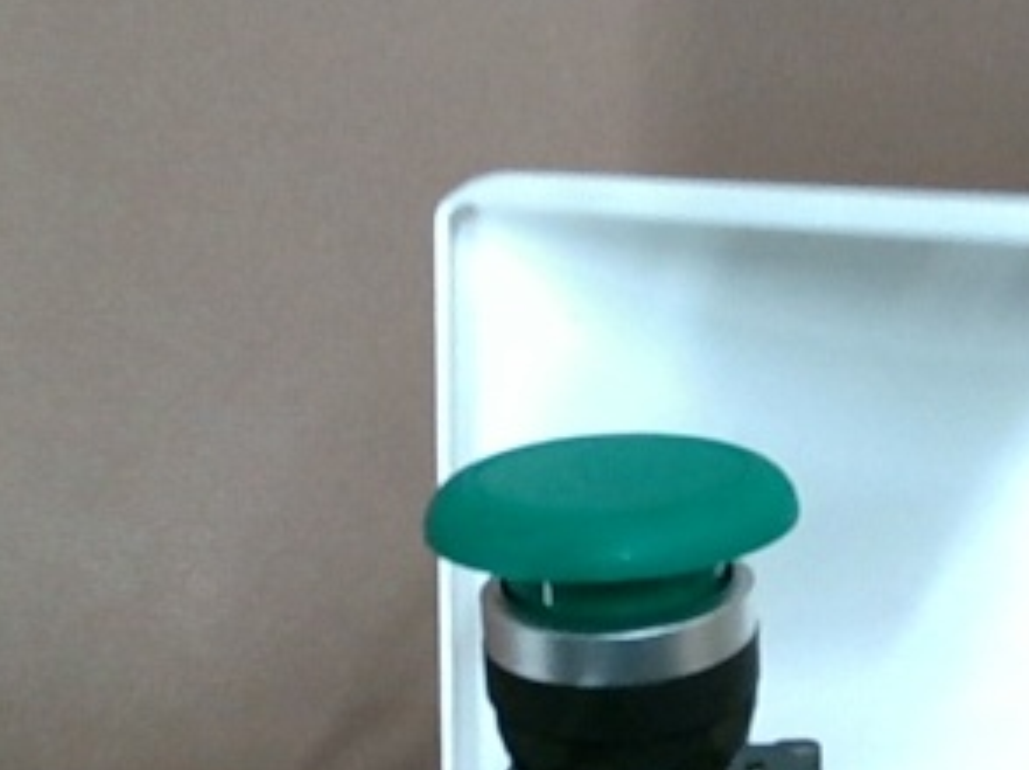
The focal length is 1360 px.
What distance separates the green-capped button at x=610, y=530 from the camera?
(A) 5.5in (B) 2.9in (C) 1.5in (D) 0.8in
A

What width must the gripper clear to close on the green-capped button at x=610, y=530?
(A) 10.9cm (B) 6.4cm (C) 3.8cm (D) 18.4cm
C

